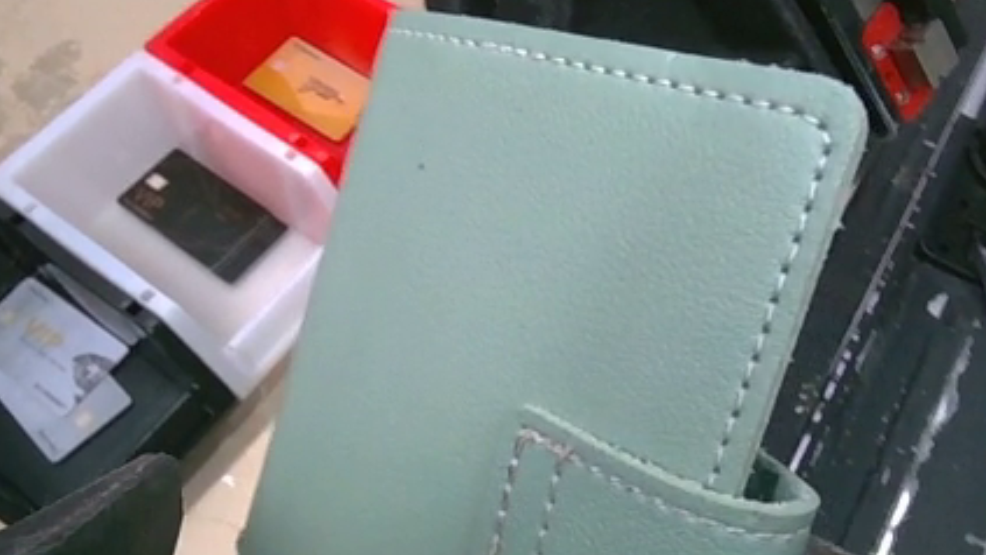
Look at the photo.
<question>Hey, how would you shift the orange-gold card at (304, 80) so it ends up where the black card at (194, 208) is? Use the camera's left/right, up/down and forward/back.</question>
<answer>left by 61 millimetres / down by 94 millimetres / back by 48 millimetres</answer>
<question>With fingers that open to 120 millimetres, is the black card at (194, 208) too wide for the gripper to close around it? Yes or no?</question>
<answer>no</answer>
